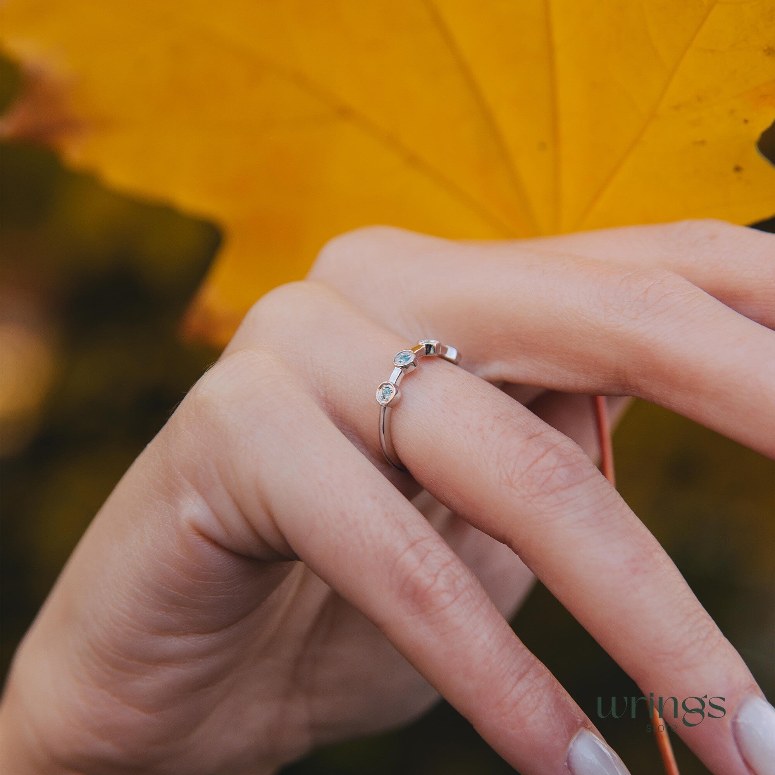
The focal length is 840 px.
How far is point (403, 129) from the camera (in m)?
0.143
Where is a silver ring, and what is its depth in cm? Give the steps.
Pixel: (393, 393)
Endpoints: (383, 454), (427, 339)
Size in pixels = sqrt((427 - 383)^2 + (454 - 339)^2) = 123 px
Physical size ≈ 1.8 cm
Depth = focal length * physical size / size in pixels = 840 * 1.8 / 123 = 12.3 cm
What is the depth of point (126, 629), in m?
0.133
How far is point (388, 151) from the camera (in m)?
0.145
